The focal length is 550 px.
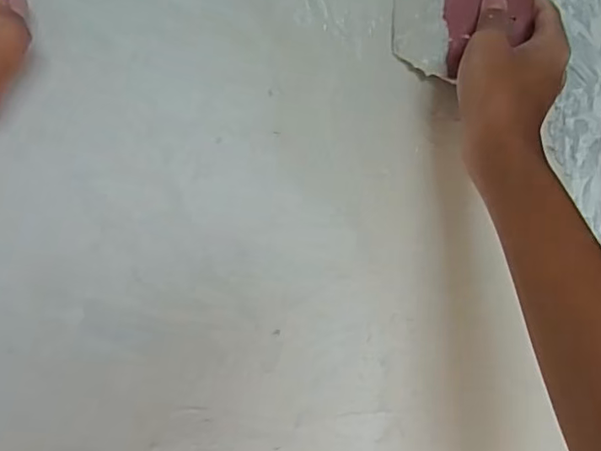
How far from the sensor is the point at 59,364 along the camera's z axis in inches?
13.08

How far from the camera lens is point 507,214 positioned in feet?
0.958

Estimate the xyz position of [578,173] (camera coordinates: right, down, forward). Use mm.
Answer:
(228, -42, 419)

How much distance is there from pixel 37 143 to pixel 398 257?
0.224 m

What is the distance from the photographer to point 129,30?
1.055 ft

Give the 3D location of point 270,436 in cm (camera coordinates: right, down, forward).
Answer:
(-1.6, 13.2, 36.9)

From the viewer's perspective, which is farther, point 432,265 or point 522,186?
point 432,265

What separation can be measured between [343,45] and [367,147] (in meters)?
0.068

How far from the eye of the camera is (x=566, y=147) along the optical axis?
1.358 feet

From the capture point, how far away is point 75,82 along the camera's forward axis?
12.36 inches

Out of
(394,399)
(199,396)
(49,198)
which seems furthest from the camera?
(394,399)

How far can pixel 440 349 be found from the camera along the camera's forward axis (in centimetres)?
39.9

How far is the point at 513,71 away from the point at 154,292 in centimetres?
24.6

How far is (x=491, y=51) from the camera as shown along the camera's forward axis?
0.309 metres

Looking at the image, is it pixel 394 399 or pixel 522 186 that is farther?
pixel 394 399

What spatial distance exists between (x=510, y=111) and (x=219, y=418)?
25.3 centimetres

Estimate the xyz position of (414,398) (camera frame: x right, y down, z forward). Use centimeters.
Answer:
(8.3, 12.3, 39.6)

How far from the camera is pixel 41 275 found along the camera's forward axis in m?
0.323

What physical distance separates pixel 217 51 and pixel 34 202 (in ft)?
0.413

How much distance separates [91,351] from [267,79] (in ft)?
0.602

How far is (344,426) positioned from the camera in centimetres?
38.3

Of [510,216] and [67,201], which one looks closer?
[510,216]

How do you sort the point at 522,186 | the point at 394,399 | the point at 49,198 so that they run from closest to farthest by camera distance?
the point at 522,186, the point at 49,198, the point at 394,399
